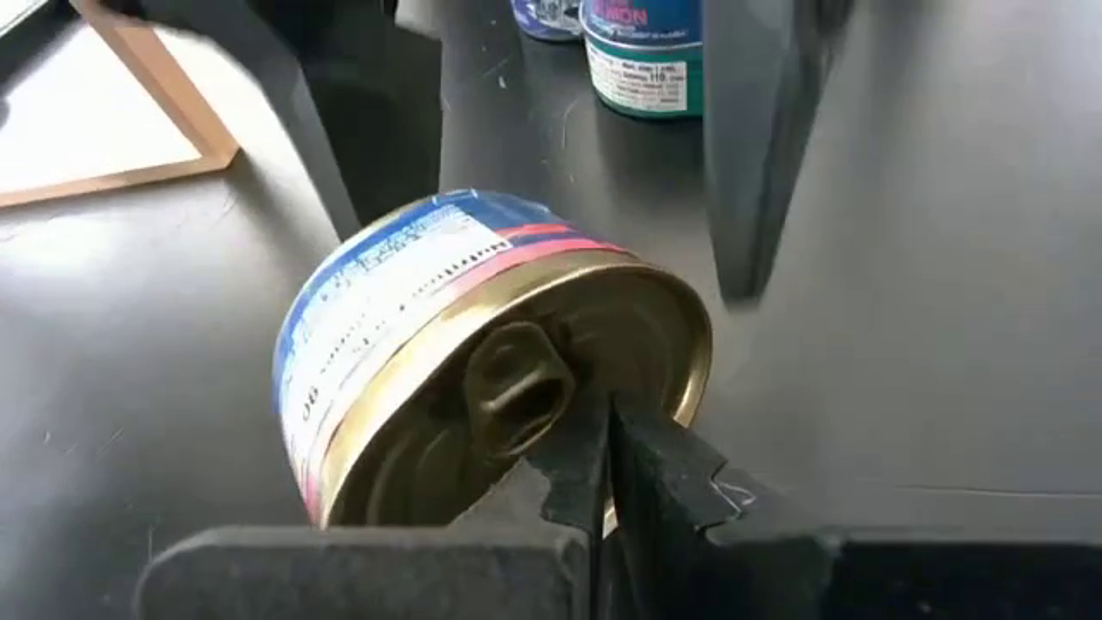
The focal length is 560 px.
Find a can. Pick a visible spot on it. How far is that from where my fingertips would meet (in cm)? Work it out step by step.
Where the fingertips would meet: pixel (607, 412), depth: about 11.0 cm
Can: pixel (472, 300), depth: about 8.1 cm
Ahead = object depth - fingertip depth = 8.1 - 11.0 = -2.9 cm
Right of the fingertips: about -2.2 cm
Down from the fingertips: about -2.1 cm
Total distance = sqrt(ahead^2 + right^2 + down^2) = sqrt((-2.9)^2 + (-2.2)^2 + (-2.1)^2) = 4.2 cm
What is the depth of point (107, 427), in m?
0.191
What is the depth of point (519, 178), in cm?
23.1
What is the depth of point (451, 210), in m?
0.098
